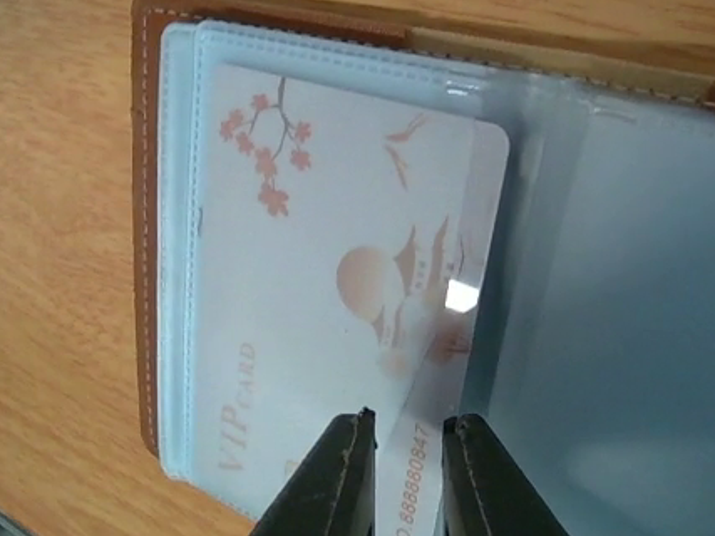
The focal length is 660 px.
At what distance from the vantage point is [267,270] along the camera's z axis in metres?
0.116

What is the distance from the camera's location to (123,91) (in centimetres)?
13.7

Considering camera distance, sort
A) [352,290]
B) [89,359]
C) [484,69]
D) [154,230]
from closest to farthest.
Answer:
[484,69] < [352,290] < [154,230] < [89,359]

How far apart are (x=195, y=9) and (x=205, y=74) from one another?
0.014 meters

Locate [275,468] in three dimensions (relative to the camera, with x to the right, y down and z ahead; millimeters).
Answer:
(-15, 38, 129)

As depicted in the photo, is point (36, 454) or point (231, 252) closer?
point (231, 252)

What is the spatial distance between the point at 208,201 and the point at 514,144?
0.058 m

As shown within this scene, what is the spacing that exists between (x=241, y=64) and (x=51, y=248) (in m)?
0.086

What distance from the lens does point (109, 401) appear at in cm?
17.0

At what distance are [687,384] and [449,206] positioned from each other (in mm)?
38

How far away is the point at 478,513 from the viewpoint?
2.61 inches

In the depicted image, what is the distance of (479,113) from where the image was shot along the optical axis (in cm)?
8.8

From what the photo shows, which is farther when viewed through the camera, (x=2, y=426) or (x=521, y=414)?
(x=2, y=426)

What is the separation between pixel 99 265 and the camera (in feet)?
0.515

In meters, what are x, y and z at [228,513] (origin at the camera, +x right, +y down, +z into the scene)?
(-0.029, 0.056, 0.157)

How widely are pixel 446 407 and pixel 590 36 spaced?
0.059 meters

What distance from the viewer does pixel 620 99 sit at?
7.5 cm

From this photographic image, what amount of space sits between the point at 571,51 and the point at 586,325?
0.123ft

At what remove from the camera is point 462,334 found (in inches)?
3.85

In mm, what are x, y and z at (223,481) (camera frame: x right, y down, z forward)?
(-27, 43, 138)

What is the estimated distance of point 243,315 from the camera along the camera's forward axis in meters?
0.122

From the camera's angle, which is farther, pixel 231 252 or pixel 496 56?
pixel 231 252

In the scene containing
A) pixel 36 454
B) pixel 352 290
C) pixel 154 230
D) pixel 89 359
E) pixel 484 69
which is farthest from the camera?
pixel 36 454
